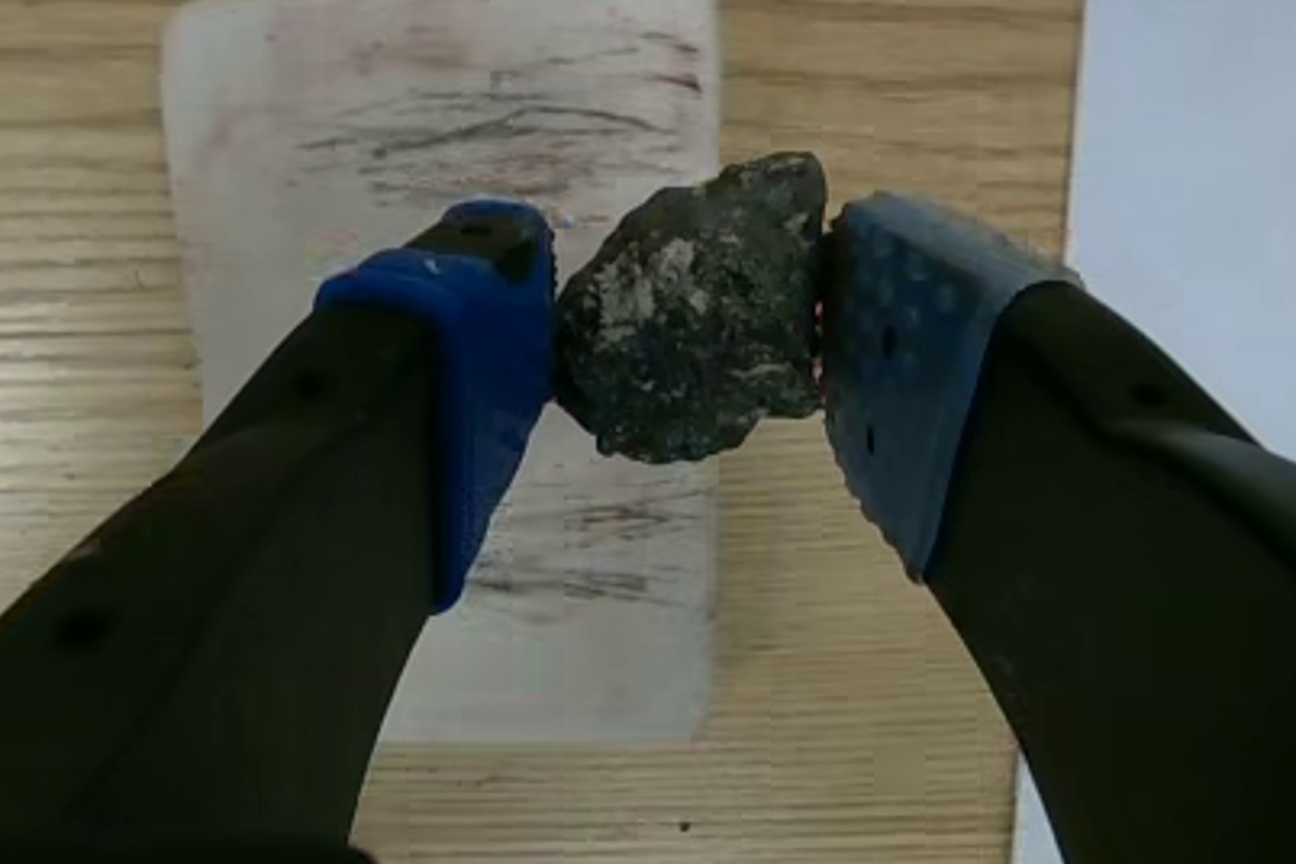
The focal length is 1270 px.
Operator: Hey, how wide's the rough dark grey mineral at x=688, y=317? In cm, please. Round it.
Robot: 3
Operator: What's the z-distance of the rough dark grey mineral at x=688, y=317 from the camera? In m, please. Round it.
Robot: 0.13
